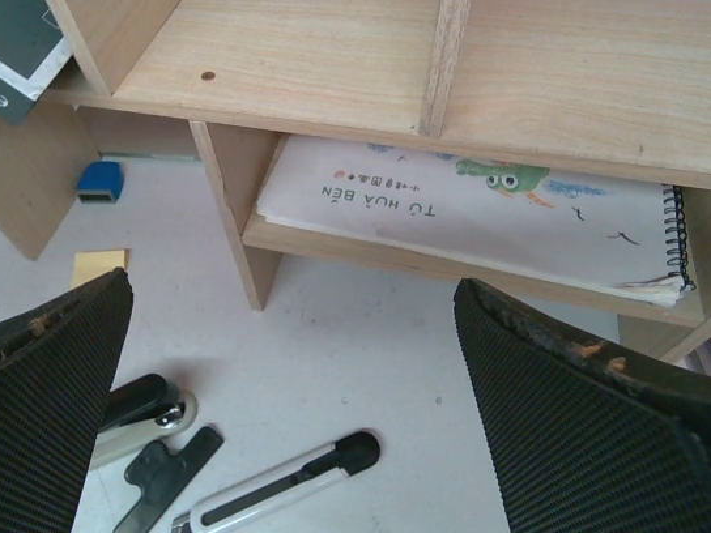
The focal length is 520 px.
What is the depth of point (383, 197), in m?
0.379
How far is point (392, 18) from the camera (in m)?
0.322
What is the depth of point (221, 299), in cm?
49.5
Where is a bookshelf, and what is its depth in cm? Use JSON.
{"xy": [579, 81], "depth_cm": 27.4}
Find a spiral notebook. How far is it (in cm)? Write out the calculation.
Pixel: (608, 235)
Opposite edges: (276, 163), (686, 250)
Apparent size = sqrt((686 - 276)^2 + (250 - 163)^2) = 419 px
Real size ≈ 28.4 cm
Depth = focal length * real size / apparent size = 520 * 28.4 / 419 = 35.2 cm
